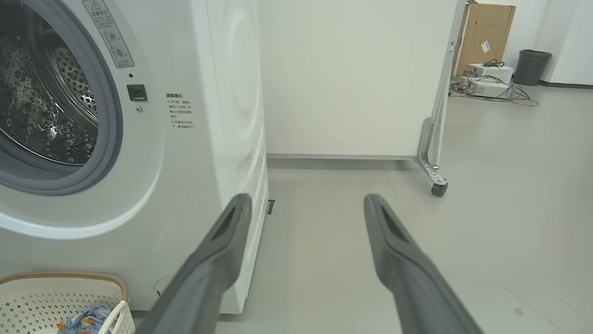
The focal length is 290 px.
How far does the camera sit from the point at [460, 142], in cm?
145.0 cm
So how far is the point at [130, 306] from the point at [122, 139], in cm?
36.6 cm
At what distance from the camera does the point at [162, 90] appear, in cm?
35.4 cm
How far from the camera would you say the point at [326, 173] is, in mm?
1148 mm
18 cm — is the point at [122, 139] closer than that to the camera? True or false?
false
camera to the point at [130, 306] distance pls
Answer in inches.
22.2 in
